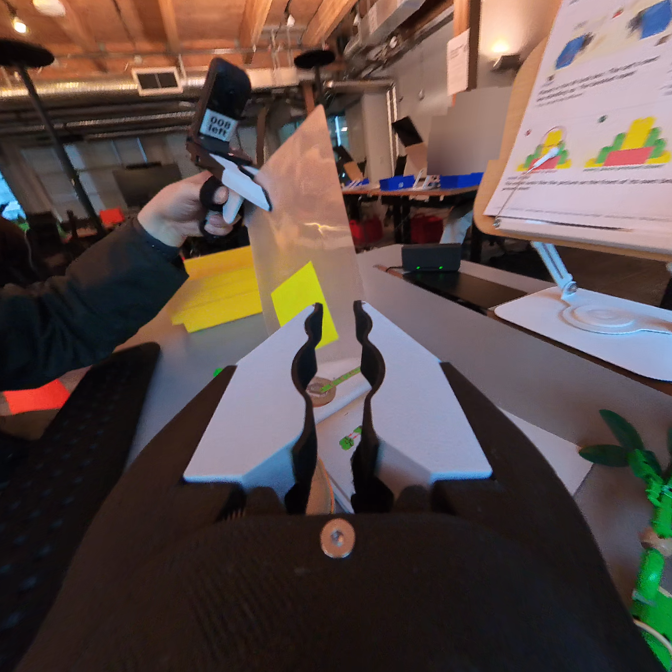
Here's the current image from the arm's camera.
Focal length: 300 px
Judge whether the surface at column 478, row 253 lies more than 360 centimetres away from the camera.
No
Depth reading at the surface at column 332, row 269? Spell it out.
Twenty-six centimetres
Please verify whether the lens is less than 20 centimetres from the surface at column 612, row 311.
No
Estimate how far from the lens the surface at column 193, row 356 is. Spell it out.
Fifty centimetres
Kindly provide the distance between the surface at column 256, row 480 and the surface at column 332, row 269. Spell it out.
Twenty-one centimetres
